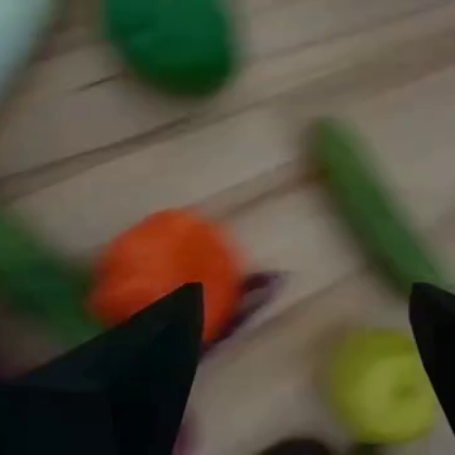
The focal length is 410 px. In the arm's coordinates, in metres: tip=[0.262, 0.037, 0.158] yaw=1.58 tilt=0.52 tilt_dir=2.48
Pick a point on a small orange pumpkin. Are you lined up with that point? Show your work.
Small orange pumpkin: at (164, 264)
Where the gripper would land: (221, 278)
Gap right in the image: about -0.029 m
Gap up in the image: about 0.007 m
Image right, in the arm's axes = (cos(yaw), sin(yaw)) = (cos(1.58), sin(1.58)) = (-0.009, 1.000)
Image up, in the arm's axes = (-sin(yaw), cos(yaw)) = (-1.000, -0.009)
Move = gap right * image right + gap up * image up = -0.029 * (-0.009, 1.000) + 0.007 * (-1.000, -0.009) = (-0.007, -0.029) m
Target = tip + move = (0.262, 0.037) + (-0.007, -0.029) = (0.255, 0.008) m
Distance to move = sqrt((-0.007)^2 + (-0.029)^2) = 0.030 m
Lined up (within 0.02 m)? 0.030 >= 0.02, so no
